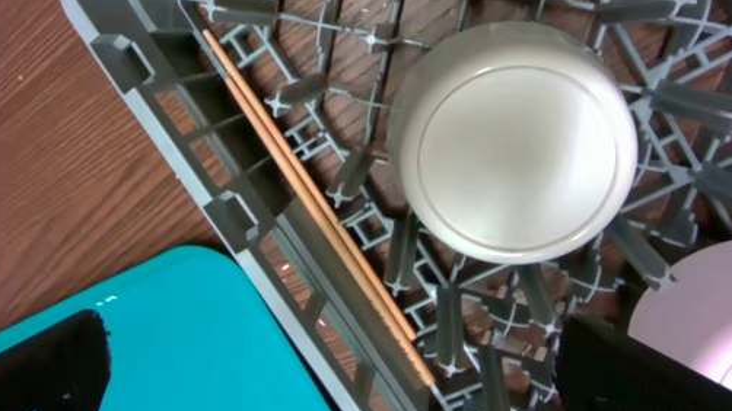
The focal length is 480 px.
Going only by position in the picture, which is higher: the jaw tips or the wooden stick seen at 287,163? the wooden stick seen at 287,163
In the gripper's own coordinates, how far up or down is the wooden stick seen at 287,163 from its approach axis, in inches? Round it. down 2 inches
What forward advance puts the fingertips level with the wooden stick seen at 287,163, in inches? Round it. approx. 8 inches
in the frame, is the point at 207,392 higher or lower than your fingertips lower
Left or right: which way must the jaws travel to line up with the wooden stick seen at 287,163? left
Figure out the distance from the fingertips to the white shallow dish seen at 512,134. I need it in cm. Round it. approx. 14 centimetres
